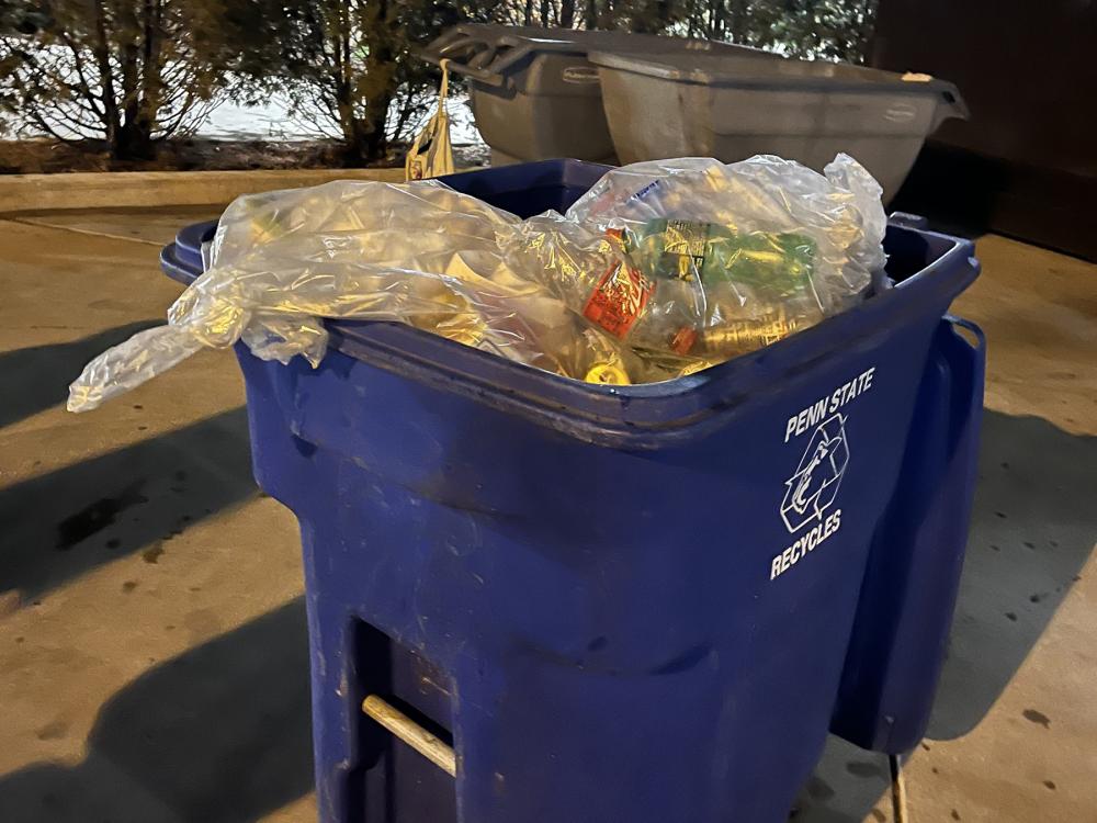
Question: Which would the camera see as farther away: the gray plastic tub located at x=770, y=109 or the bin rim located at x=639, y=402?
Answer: the gray plastic tub

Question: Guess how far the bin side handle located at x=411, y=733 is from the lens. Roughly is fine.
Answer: about 1.6 m

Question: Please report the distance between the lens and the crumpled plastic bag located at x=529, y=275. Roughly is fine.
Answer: about 1.5 m

